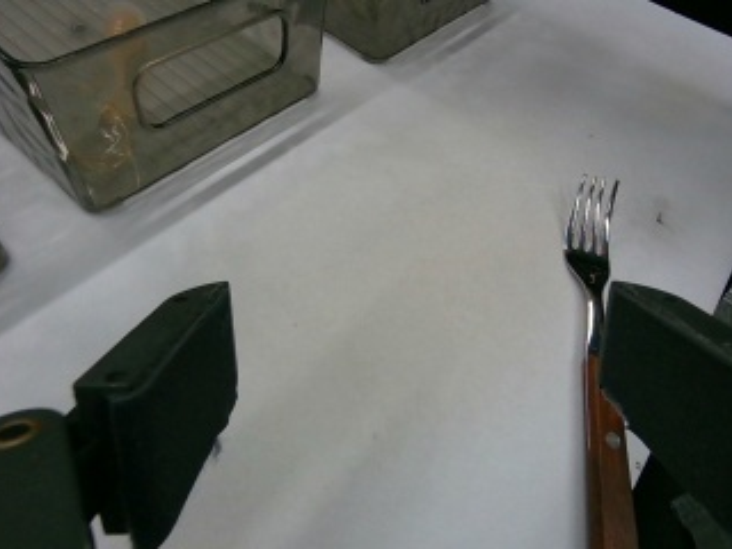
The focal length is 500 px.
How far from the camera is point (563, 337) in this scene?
8.91 inches

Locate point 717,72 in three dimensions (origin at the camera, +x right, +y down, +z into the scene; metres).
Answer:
(0.280, -0.162, 0.385)

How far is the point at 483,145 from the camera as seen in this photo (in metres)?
0.294

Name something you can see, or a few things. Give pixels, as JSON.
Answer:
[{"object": "fork", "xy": [595, 344]}]

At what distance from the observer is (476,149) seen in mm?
291

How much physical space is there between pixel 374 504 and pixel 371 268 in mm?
102

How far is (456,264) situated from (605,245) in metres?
0.085

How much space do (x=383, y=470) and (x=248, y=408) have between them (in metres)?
0.056

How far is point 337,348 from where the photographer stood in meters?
0.208

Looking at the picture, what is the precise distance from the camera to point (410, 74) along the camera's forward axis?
0.324 metres

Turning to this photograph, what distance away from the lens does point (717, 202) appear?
29.6cm

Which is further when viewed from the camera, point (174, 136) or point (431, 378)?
point (174, 136)

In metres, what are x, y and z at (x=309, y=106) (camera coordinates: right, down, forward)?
(-0.033, -0.099, 0.292)

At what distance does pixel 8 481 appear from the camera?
5.6cm

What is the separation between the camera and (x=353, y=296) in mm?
223

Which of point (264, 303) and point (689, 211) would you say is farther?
point (689, 211)

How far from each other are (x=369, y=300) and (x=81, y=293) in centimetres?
12.0

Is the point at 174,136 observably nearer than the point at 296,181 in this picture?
Yes
